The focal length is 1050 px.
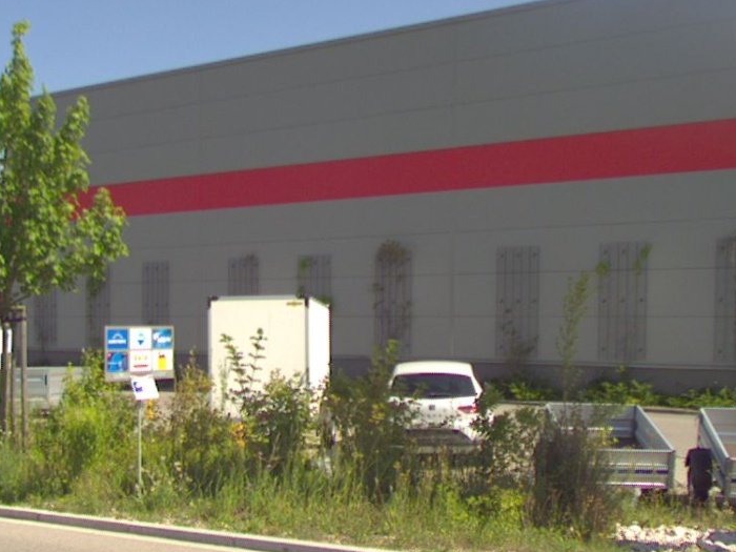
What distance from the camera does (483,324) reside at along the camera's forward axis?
2561 cm

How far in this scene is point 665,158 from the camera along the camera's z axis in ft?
77.7

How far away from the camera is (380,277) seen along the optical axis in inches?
1065

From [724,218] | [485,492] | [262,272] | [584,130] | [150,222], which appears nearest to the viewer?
[485,492]

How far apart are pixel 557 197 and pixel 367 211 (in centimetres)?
500

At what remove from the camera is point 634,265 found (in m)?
23.8

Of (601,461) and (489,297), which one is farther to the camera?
(489,297)

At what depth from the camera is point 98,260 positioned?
44.9 ft

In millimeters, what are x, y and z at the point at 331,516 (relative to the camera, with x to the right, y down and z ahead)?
(-298, 1938, 8615)

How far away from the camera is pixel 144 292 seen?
3108 centimetres

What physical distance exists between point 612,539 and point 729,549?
1.83m

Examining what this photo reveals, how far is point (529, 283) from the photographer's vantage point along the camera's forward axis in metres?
25.1

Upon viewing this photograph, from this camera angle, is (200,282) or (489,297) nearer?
(489,297)

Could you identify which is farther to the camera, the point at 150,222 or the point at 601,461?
the point at 150,222

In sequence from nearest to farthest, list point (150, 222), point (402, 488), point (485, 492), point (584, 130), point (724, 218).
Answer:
point (485, 492) < point (402, 488) < point (724, 218) < point (584, 130) < point (150, 222)

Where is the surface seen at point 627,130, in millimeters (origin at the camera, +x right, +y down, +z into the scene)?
(5569, -3043, 24118)

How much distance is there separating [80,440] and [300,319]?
18.2ft

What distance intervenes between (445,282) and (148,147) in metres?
10.6

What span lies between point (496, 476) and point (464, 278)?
53.5 feet

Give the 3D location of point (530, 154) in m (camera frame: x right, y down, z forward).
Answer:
(3.67, -2.70, 25.20)

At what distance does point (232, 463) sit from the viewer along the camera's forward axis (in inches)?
455

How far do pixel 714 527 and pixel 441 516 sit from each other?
3.63 m

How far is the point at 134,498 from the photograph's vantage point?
9.88 metres
